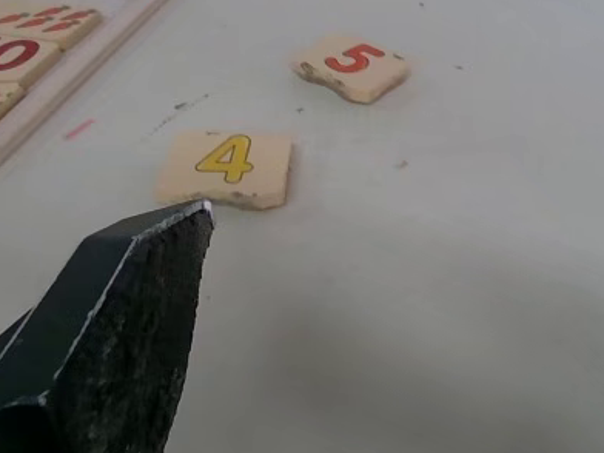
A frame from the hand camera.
Prompt: Point x=361, y=165 or point x=330, y=65: which one is farther away from the camera?
Response: point x=330, y=65

Prompt: Point x=11, y=140 or point x=304, y=265: which one is farther away from the camera?
Response: point x=11, y=140

Prompt: Range to point x=2, y=91? In mm, please.
Response: 194 mm

Prompt: Measure the straight-line distance from point x=304, y=265 to point x=330, y=65. In mm, please.
Response: 85 mm

